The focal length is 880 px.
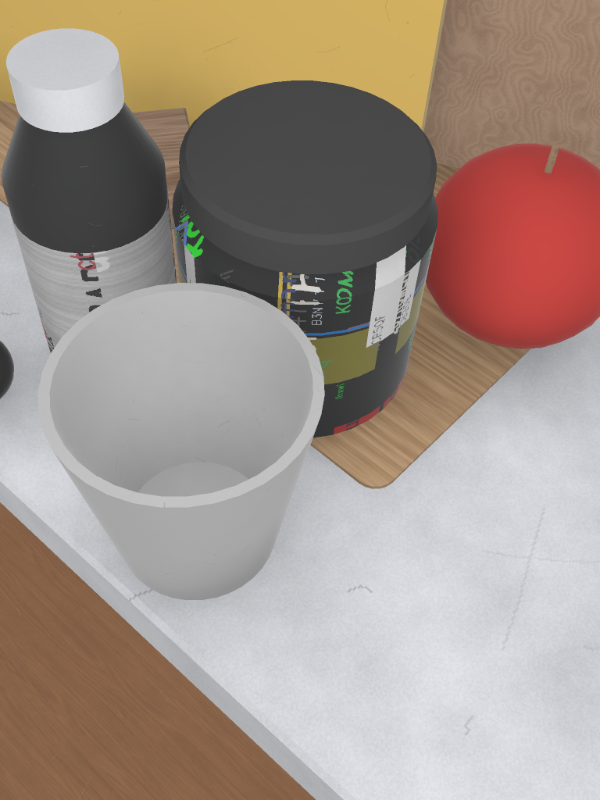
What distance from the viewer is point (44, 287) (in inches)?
11.06

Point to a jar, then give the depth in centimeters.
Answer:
(316, 226), 24.0 centimeters

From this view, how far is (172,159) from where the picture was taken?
34.9cm

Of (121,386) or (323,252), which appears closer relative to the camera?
(323,252)

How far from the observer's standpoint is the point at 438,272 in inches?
12.32

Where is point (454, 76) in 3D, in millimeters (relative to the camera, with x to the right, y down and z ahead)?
(63, -133, 360)

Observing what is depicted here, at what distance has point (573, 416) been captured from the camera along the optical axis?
325 millimetres

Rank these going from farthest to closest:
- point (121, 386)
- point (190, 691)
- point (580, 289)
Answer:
point (190, 691) → point (580, 289) → point (121, 386)

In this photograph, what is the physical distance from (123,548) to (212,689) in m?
0.06

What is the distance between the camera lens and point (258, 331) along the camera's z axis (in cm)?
25.4

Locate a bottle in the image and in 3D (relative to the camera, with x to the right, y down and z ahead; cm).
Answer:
[82, 180], at (-6.1, -6.2, 24.8)

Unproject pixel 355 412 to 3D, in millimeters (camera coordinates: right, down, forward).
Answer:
(19, 4, 301)

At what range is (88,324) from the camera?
24.2 centimetres

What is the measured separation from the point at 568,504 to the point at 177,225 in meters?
0.16

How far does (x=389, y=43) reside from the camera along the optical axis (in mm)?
341

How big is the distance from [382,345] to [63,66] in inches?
4.84

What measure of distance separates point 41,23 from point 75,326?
0.688 feet

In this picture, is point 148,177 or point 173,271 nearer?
point 148,177

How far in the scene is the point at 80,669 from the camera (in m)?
1.16
